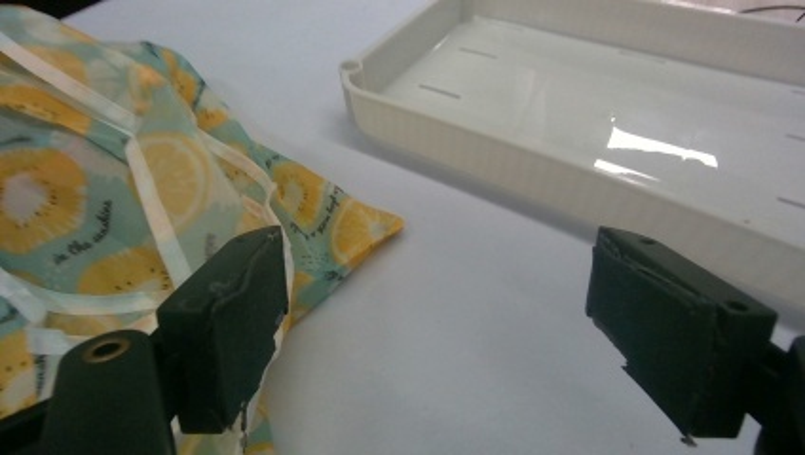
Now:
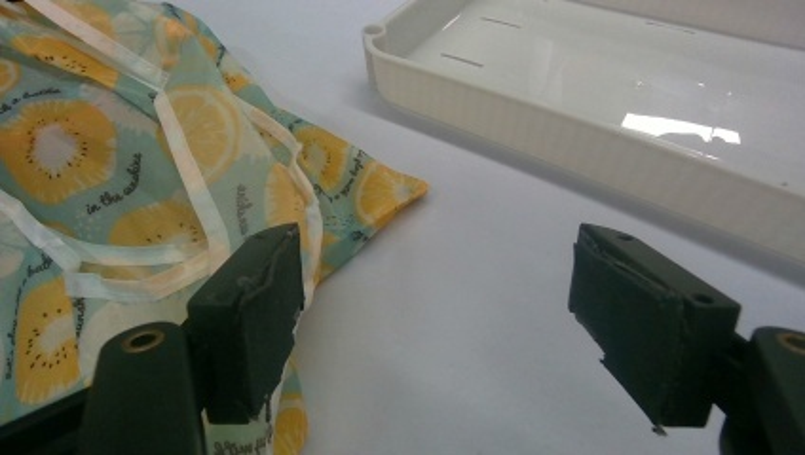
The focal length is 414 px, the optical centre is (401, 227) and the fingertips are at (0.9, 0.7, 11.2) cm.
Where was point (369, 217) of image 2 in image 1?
[343, 256]
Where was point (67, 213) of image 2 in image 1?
[34, 263]
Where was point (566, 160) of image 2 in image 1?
[542, 193]
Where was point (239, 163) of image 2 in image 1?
[208, 212]
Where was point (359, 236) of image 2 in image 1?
[334, 275]
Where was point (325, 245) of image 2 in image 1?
[298, 287]
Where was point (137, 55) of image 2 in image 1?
[110, 101]
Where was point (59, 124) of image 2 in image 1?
[29, 173]
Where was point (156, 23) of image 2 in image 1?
[129, 70]
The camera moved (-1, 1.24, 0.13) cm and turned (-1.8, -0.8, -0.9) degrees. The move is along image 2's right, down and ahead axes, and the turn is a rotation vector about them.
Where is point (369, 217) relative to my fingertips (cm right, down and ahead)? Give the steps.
In image 1: (343, 256)
Lens distortion: small
With the camera's turn undone = (343, 256) rotated by (1.8, 0.8, 0.9) degrees = (349, 242)
Shift in y = 242 - 217 = 25 px
Pixels from centre = 242 - 227 = 15 px
Depth = (focal length * move down - pixels from centre * move ahead) / shift = (414 * 1.24 - 15 * 0.13) / 25 = (513.36 - 1.95) / 25 = 511.41 / 25 = 20.5 cm
Right of the camera = (x - centre x) * depth / focal length = (369 - 401) * 20.5 / 414 = -1.6 cm
Down from the camera = (y - centre y) * depth / focal length = (217 - 227) * 20.5 / 414 = -0.5 cm
Offset = (right, down, depth) - fingertips = (-1.6, -0.5, 20.5) - (0.9, 0.7, 11.2) = (-2.5, -1.2, 9.3) cm
If I closed now, would that point be between the fingertips? no
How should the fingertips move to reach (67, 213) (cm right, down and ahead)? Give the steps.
In image 1: (34, 263)
Lens distortion: small
With the camera's turn undone = (34, 263) rotated by (1.8, 0.8, 0.9) degrees = (45, 244)
Shift in y = 244 - 213 = 31 px
Pixels from centre = 244 - 227 = 17 px
Depth = (focal length * move down - pixels from centre * move ahead) / shift = (414 * 1.24 - 17 * 0.13) / 31 = (513.36 - 2.21) / 31 = 511.15 / 31 = 16.5 cm
Right of the camera ~ -13.5 cm
Down from the camera ~ -0.6 cm
Offset = (right, down, depth) - fingertips = (-13.5, -0.6, 16.5) - (0.9, 0.7, 11.2) = (-14.4, -1.3, 5.3) cm
If I closed now, would that point be between the fingertips? no
